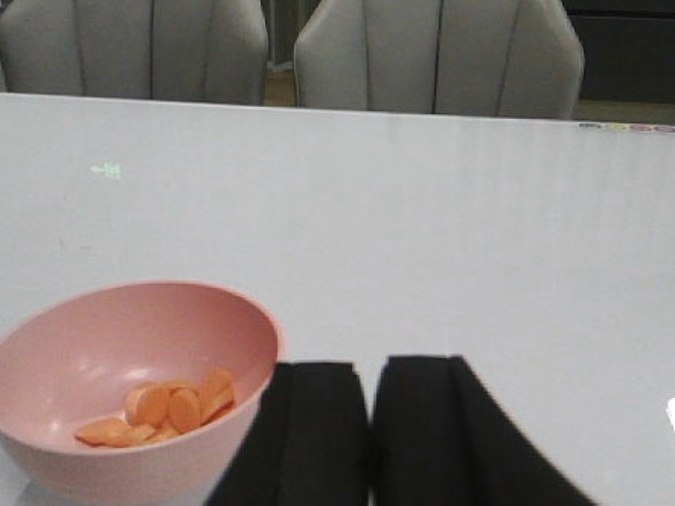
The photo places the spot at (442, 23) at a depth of 1.30 meters.
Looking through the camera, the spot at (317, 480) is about 0.09 meters away.
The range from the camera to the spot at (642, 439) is 0.39 meters.
